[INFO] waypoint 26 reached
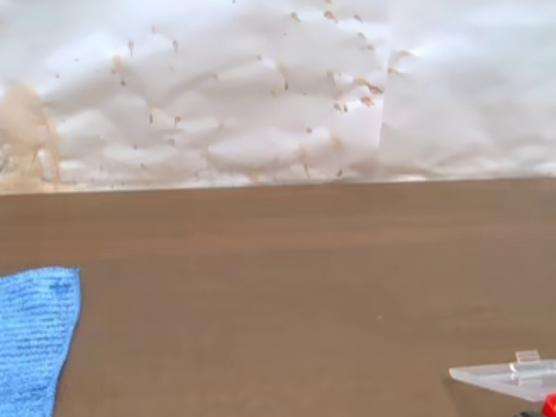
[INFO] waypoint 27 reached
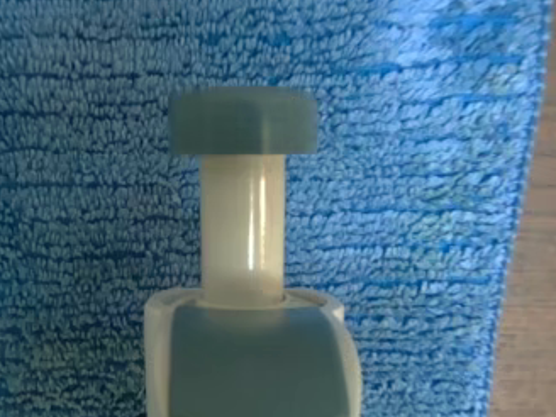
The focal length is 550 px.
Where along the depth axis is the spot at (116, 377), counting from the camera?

11.6 centimeters.

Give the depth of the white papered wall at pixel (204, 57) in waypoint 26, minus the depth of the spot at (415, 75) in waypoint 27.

46.2 centimeters.

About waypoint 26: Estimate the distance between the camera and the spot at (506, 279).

49.2 centimeters.

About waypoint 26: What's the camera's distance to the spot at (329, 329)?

40.8 centimeters.

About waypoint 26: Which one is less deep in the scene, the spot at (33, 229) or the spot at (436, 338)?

The spot at (436, 338).

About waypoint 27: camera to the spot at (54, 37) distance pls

10.8 centimeters.

